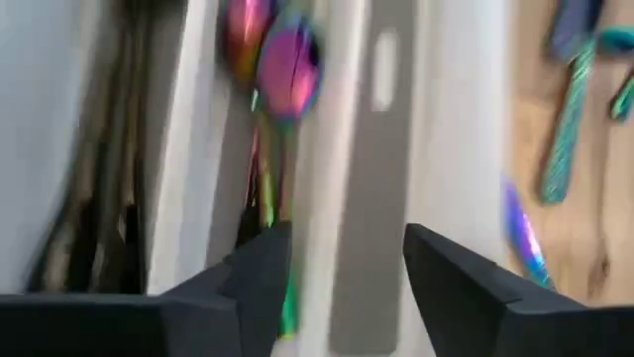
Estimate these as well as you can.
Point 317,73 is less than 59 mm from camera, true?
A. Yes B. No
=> B.
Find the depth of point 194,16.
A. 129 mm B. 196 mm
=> A.
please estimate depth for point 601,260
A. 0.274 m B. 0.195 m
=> B.
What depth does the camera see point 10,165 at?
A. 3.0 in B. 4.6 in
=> B.
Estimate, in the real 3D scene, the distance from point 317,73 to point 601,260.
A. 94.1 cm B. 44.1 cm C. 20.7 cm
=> C.
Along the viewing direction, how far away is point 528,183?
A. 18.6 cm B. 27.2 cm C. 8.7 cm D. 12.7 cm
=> A.
